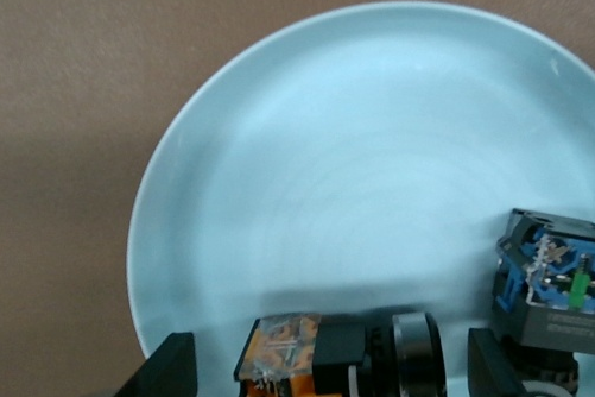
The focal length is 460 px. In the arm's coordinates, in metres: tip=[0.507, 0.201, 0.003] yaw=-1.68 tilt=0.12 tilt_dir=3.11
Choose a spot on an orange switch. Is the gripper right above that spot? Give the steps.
Orange switch: at (337, 373)
Going straight down, the gripper lands at: (334, 339)
Error right in the picture: about 0.002 m
Error up in the picture: about 0.002 m
Picture right, in the arm's axes = (cos(yaw), sin(yaw)) = (cos(-1.68), sin(-1.68)) = (-0.109, -0.994)
Picture up, in the arm's axes = (-sin(yaw), cos(yaw)) = (0.994, -0.109)
Move = error right * picture right + error up * picture up = 0.002 * (-0.109, -0.994) + 0.002 * (0.994, -0.109) = (0.002, -0.002) m
New position = tip + move = (0.507, 0.201) + (0.002, -0.002) = (0.509, 0.199) m
Length of the move = sqrt(0.002^2 + (-0.002)^2) = 0.003 m
Lined up (within 0.02 m)? 0.003 < 0.02, so yes
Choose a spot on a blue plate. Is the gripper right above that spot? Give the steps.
Blue plate: at (373, 102)
Going straight down, the gripper lands at: (334, 339)
Error right in the picture: about 0.015 m
Error up in the picture: about 0.083 m
Picture right, in the arm's axes = (cos(yaw), sin(yaw)) = (cos(-1.68), sin(-1.68)) = (-0.109, -0.994)
Picture up, in the arm's axes = (-sin(yaw), cos(yaw)) = (0.994, -0.109)
Move = error right * picture right + error up * picture up = 0.015 * (-0.109, -0.994) + 0.083 * (0.994, -0.109) = (0.081, -0.024) m
New position = tip + move = (0.507, 0.201) + (0.081, -0.024) = (0.588, 0.177) m
Length of the move = sqrt(0.081^2 + (-0.024)^2) = 0.084 m
Lined up (within 0.02 m)? 0.084 >= 0.02, so no
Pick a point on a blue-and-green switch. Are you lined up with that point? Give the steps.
Blue-and-green switch: at (565, 285)
Going straight down, the gripper lands at: (334, 339)
Error right in the picture: about 0.076 m
Error up in the picture: about 0.026 m
Picture right, in the arm's axes = (cos(yaw), sin(yaw)) = (cos(-1.68), sin(-1.68)) = (-0.109, -0.994)
Picture up, in the arm's axes = (-sin(yaw), cos(yaw)) = (0.994, -0.109)
Move = error right * picture right + error up * picture up = 0.076 * (-0.109, -0.994) + 0.026 * (0.994, -0.109) = (0.018, -0.078) m
New position = tip + move = (0.507, 0.201) + (0.018, -0.078) = (0.525, 0.123) m
Length of the move = sqrt(0.018^2 + (-0.078)^2) = 0.080 m
Lined up (within 0.02 m)? 0.080 >= 0.02, so no
